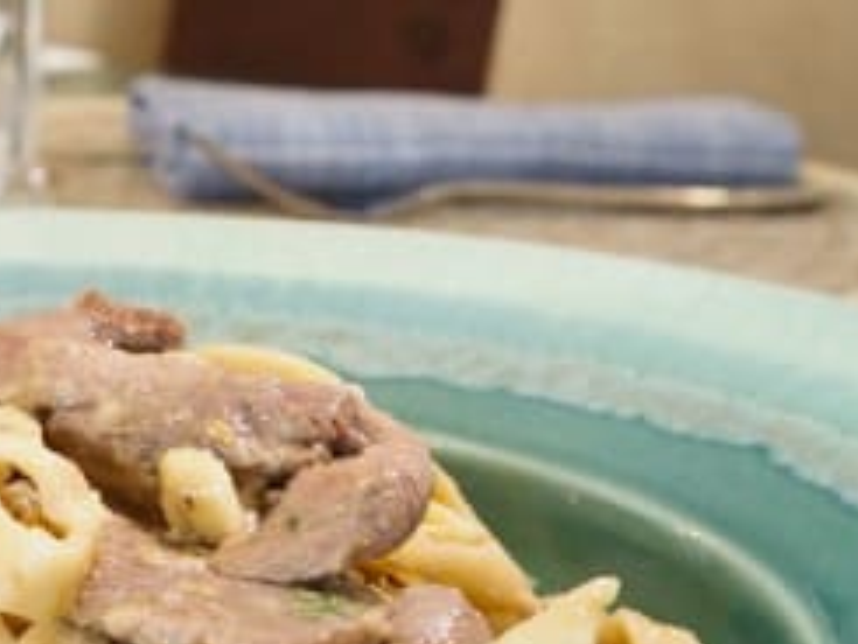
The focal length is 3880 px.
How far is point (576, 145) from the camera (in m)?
1.294
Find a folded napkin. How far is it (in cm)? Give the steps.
Pixel: (446, 138)
Opposite edges: (138, 131), (796, 145)
Size in pixels = sqrt((796 - 138)**2 + (145 - 131)**2) = 658 px
Real size ~ 21.9 cm
Depth = focal length * real size / size in pixels = 3880 * 21.9 / 658 = 129.1 cm
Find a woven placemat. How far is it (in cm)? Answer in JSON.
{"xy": [768, 250], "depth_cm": 122.2}
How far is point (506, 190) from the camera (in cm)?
127.0
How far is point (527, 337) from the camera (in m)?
0.950
